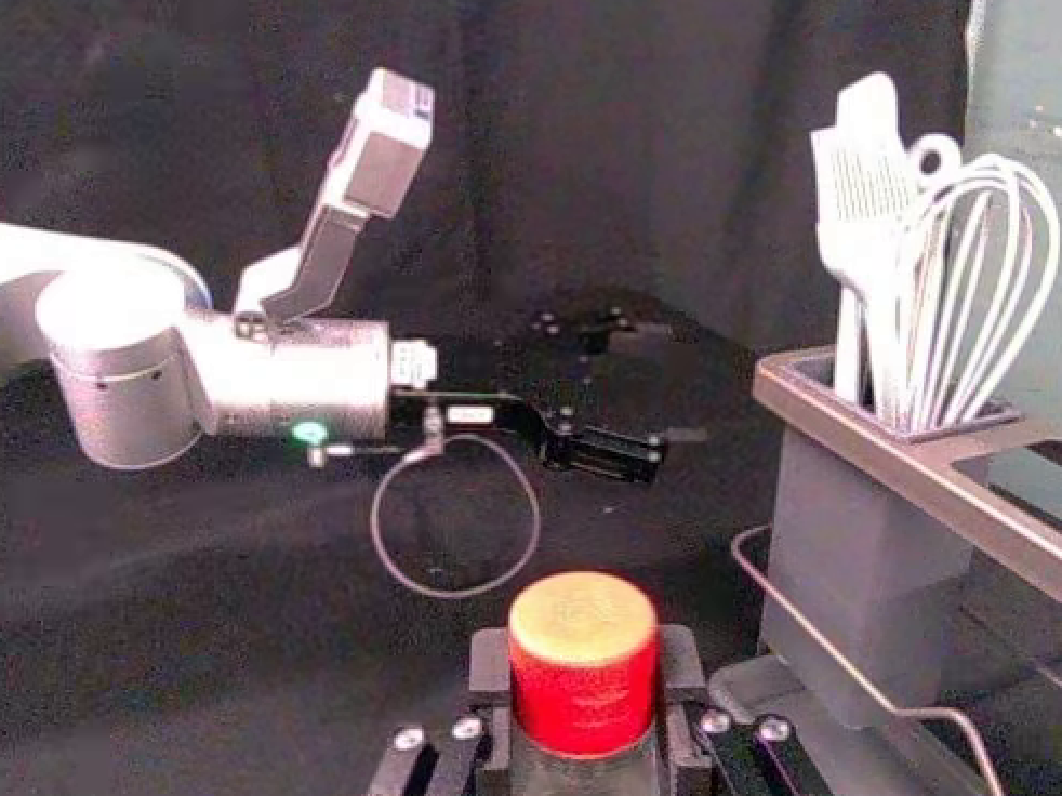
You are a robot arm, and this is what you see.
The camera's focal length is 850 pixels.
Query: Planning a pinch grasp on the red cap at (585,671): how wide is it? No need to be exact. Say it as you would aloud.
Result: Twenty-three millimetres
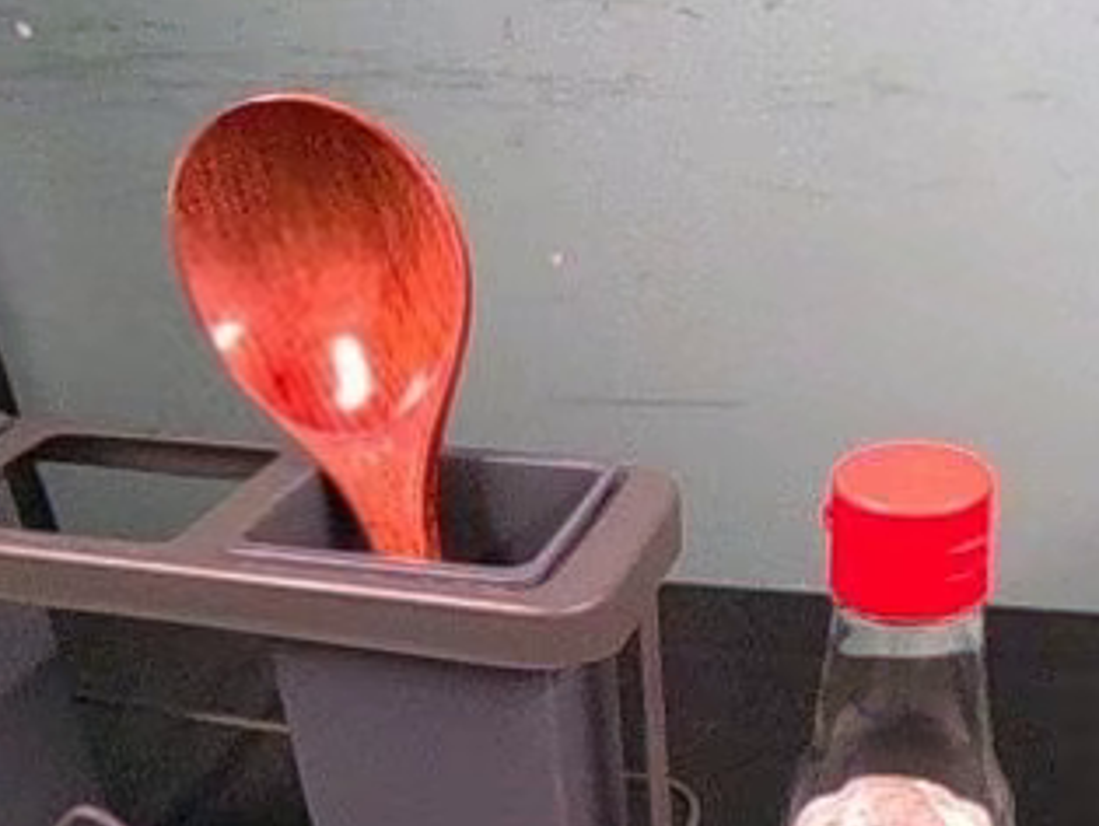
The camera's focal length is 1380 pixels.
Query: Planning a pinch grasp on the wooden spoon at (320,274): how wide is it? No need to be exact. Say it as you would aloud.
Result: Seventy-three millimetres
